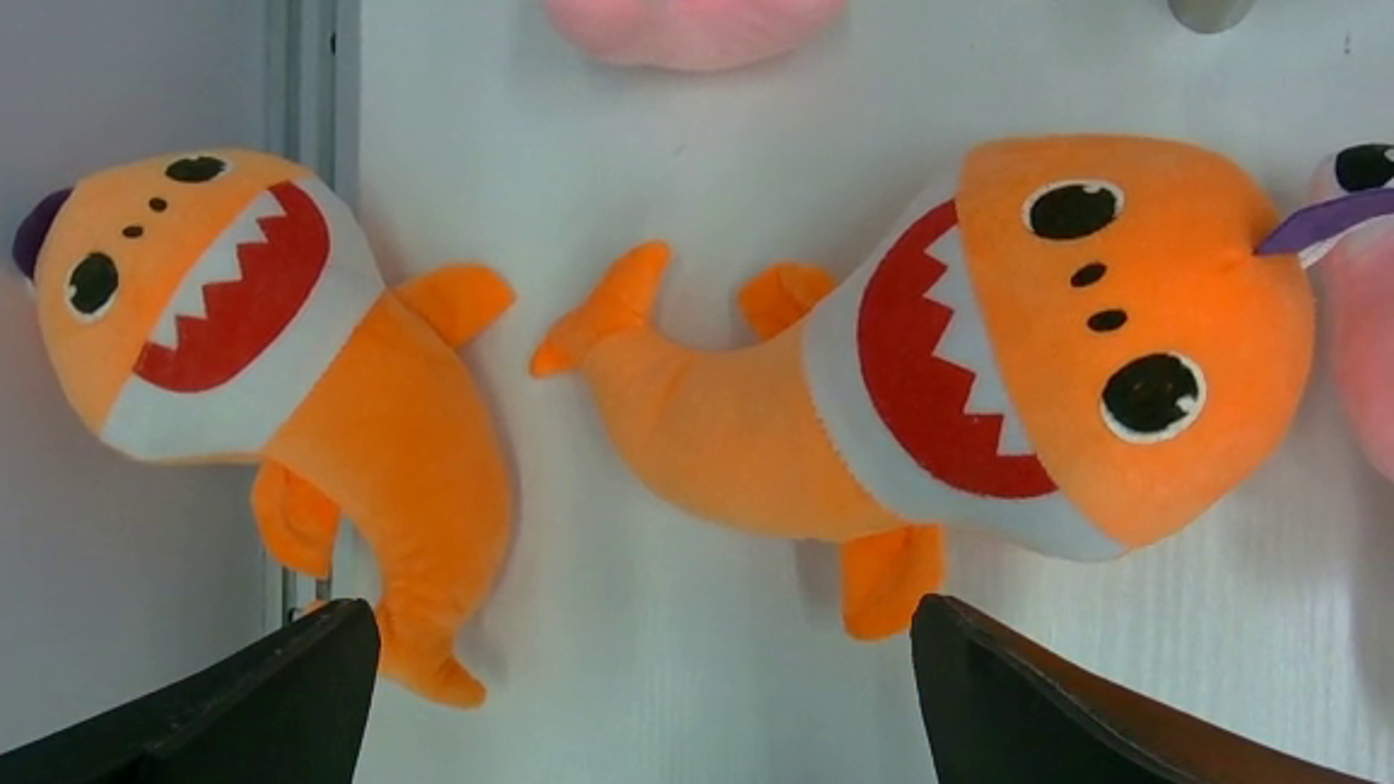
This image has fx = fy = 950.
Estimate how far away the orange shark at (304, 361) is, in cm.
32.4
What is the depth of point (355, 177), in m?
0.388
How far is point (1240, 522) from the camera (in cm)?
29.5
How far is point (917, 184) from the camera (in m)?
0.324
